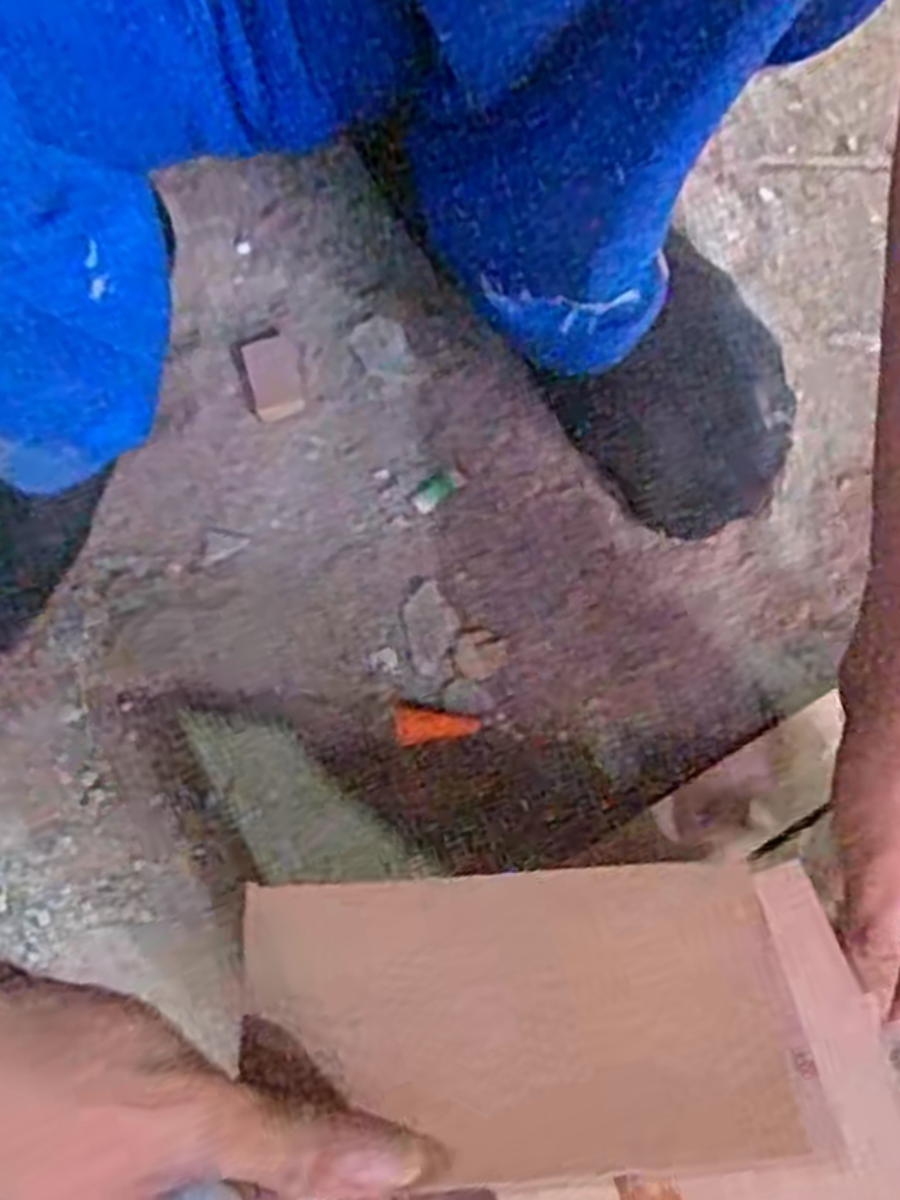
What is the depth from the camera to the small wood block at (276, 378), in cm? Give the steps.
Opposite edges: (265, 337), (286, 419)
Real size across the view ≈ 3.7 cm
Apparent size = √((286 - 265)² + (419 - 337)²) = 85 px
Focal length ≈ 1100 px
Depth = focal length · real size / apparent size = 1100 · 3.7 / 85 = 47.9 cm
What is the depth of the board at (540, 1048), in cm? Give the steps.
Opposite edges: (242, 1049), (801, 1018)
Real size across the view ≈ 17.0 cm
Apparent size = √((801 - 242)² + (1049 - 1018)²) = 560 px
Depth = focal length · real size / apparent size = 1100 · 17.0 / 560 = 33.4 cm
